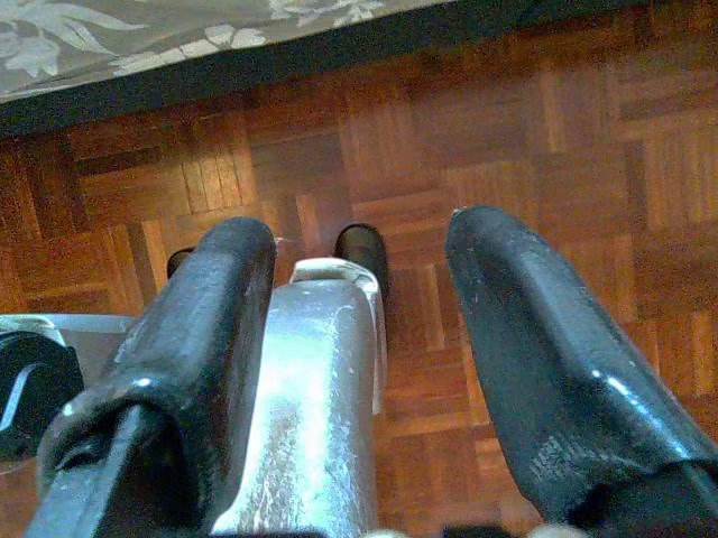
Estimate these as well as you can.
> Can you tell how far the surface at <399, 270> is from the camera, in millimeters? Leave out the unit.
682
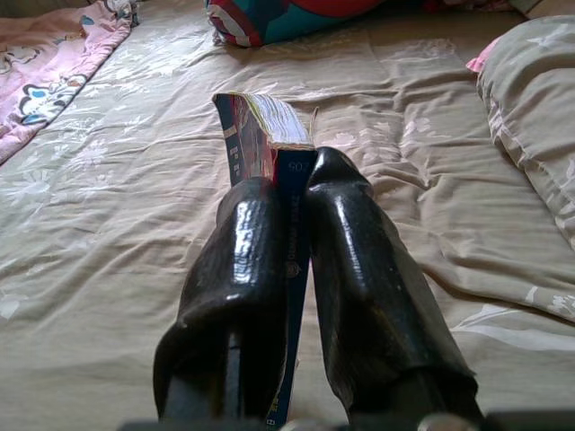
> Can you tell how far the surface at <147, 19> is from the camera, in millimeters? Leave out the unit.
1148
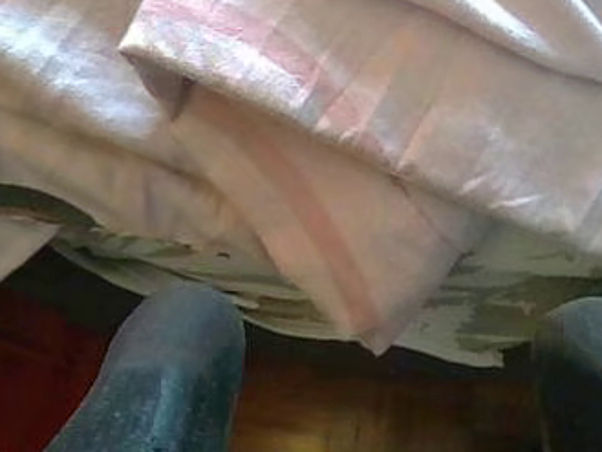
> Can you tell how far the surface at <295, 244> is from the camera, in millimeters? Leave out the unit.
264
